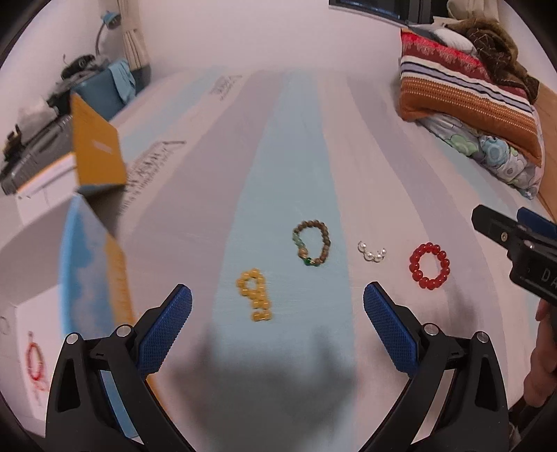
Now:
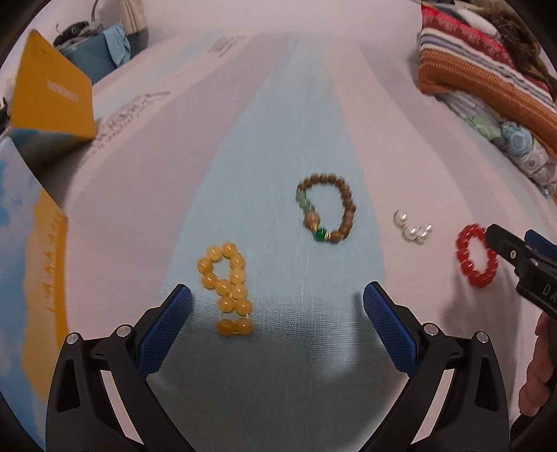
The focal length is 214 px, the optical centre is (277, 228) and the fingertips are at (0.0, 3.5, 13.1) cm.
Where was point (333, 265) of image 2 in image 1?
[316, 279]
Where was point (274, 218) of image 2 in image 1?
[280, 252]
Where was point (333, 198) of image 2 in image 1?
[316, 236]
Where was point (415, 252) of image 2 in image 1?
[373, 269]
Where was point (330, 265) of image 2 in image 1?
[315, 279]
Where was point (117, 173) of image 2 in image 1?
[161, 219]
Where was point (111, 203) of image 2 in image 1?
[163, 243]
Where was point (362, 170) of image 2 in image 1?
[338, 213]
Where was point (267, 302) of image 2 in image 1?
[279, 302]
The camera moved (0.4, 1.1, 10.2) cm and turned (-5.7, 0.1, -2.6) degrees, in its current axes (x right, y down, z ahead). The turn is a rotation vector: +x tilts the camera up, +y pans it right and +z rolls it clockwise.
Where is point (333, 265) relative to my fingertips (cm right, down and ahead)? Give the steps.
Match in image 1: (316, 279)
Lens distortion: small
With the camera's turn undone = (316, 279) rotated by (5.7, -0.1, 2.6) degrees = (313, 259)
Parallax in x = 313 - 333 = -20 px
Pixels from centre = 313 - 277 = 36 px
Depth = (focal length · move right - pixels from centre · move ahead) / parallax = (214 · 0.4 - 36 · 10.2) / (-20) = (85.6 - 367.2) / (-20) = -281.6 / (-20) = 14.1 cm
Right of the camera = (x - centre x) · depth / focal length = (333 - 277) · 14.1 / 214 = 3.7 cm
Down from the camera = (y - centre y) · depth / focal length = (265 - 228) · 14.1 / 214 = 2.4 cm
Offset = (right, down, depth) - fingertips = (3.7, 2.4, 14.1) - (0.0, 3.5, 13.1) = (3.7, -1.1, 1.0) cm
Between the fingers? maybe
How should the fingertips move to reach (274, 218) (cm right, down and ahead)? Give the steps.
Match in image 1: (280, 252)
Lens distortion: small
With the camera's turn undone = (280, 252) rotated by (5.7, -0.1, 2.6) degrees = (279, 231)
Parallax in y = 231 - 218 = 13 px
Pixels from centre = 231 - 228 = 3 px
Depth = (focal length · move down - pixels from centre · move ahead) / parallax = (214 · 1.1 - 3 · 10.2) / 13 = (235.4 - 30.6) / 13 = 204.8 / 13 = 15.8 cm
Right of the camera = (x - centre x) · depth / focal length = (274 - 277) · 15.8 / 214 = -0.2 cm
Down from the camera = (y - centre y) · depth / focal length = (218 - 228) · 15.8 / 214 = -0.7 cm
Offset = (right, down, depth) - fingertips = (-0.2, -0.7, 15.8) - (0.0, 3.5, 13.1) = (-0.2, -4.2, 2.7) cm
Between the fingers? no
